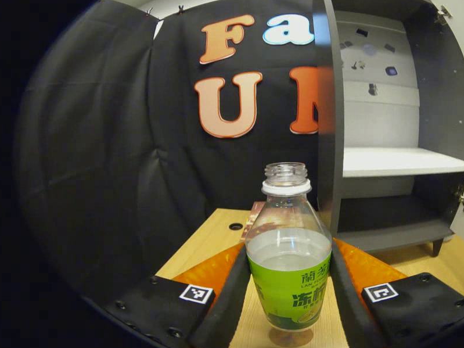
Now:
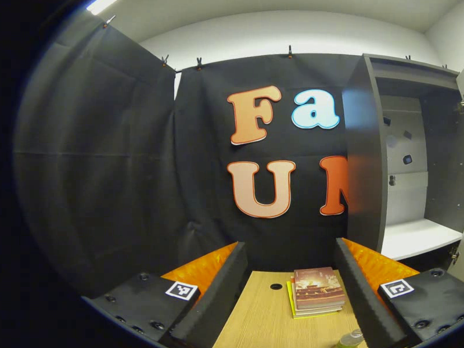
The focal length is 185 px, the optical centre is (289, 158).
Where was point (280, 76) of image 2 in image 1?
[256, 8]
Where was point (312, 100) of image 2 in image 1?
[285, 22]
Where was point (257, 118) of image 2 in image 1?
[227, 40]
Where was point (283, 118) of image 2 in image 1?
[254, 37]
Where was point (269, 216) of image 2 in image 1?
[233, 135]
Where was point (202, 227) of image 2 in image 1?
[167, 155]
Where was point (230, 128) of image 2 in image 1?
[200, 51]
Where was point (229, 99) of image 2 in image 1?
[203, 29]
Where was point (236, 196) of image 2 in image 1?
[201, 116]
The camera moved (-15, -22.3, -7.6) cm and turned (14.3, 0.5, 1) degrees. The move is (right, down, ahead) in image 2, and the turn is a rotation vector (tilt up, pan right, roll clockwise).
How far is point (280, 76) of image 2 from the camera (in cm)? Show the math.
Match in image 1: (256, 8)
Lens distortion: too large to triangulate
Depth by eye ≈ 91.6 cm
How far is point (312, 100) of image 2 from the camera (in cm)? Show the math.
Match in image 1: (285, 22)
Lens distortion: too large to triangulate
Depth by eye ≈ 89.1 cm
